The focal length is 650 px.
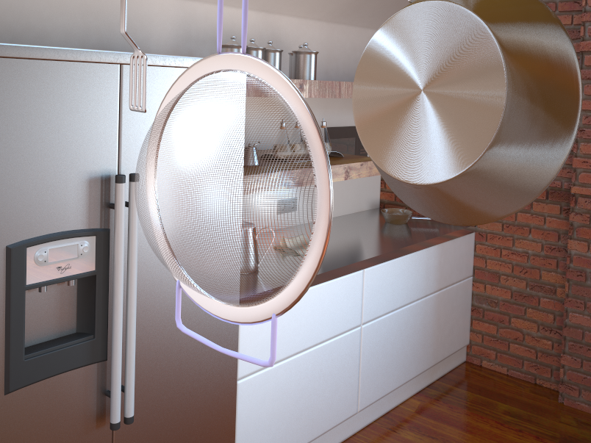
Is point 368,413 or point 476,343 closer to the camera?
point 368,413

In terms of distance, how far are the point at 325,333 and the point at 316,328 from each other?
0.07 m

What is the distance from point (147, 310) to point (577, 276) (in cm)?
238

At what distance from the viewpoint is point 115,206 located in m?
2.00

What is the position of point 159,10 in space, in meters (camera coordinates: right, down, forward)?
(-0.62, -0.96, 2.87)

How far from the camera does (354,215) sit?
13.7 feet

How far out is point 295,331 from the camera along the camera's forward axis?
283 centimetres

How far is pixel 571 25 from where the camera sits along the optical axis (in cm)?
343

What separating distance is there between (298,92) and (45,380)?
1685mm

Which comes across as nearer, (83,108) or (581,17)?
(83,108)

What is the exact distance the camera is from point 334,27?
379cm

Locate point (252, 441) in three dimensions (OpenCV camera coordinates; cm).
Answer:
(-17, 86, 274)

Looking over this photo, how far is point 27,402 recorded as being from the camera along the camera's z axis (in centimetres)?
196

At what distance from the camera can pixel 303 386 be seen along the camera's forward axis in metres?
2.94

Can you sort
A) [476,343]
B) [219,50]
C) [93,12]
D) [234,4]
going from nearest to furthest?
[219,50], [93,12], [234,4], [476,343]

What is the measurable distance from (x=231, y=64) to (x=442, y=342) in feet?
11.4

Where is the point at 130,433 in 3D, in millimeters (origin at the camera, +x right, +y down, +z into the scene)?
(-534, 679, 2261)

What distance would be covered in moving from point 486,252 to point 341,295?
4.42 feet

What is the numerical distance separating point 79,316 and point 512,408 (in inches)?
98.0

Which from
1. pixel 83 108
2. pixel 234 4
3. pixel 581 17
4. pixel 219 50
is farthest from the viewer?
pixel 581 17

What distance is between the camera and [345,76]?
3948mm

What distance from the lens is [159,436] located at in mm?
2359
